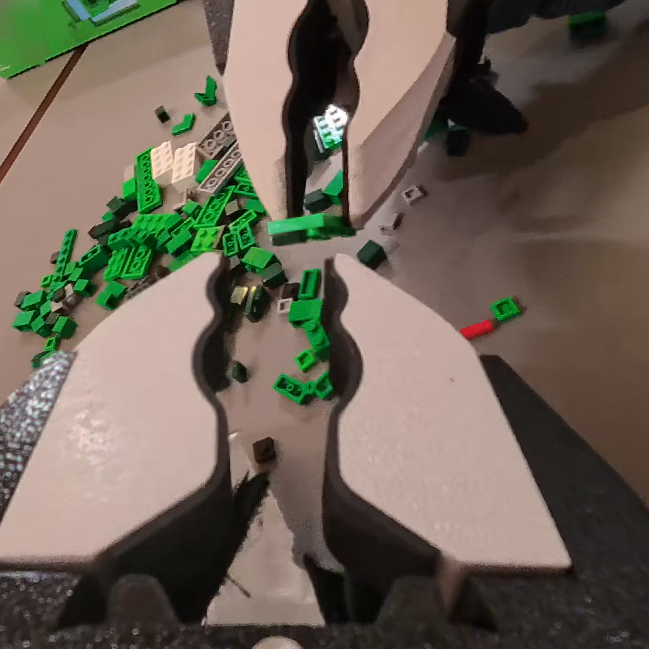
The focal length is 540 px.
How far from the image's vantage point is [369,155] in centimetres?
14.2

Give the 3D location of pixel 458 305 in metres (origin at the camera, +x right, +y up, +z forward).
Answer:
(0.052, 0.009, 0.220)

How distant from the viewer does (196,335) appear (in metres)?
0.097

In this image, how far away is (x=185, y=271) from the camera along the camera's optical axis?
115mm

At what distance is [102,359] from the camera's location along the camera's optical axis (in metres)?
0.090

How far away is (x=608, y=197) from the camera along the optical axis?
0.219 meters

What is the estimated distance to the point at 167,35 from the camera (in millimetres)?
470

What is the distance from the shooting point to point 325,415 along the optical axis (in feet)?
0.712

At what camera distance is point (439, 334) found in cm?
10.2

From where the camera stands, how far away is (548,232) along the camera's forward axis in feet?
0.726
